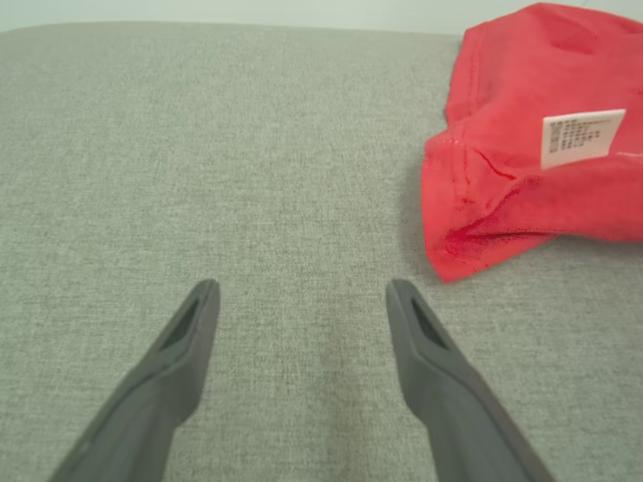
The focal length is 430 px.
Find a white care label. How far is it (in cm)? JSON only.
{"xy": [579, 134], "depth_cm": 15.2}
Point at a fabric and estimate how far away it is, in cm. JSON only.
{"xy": [104, 162], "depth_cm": 20.0}
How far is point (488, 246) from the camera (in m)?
0.158
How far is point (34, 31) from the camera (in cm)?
33.7
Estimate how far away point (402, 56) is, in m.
0.278
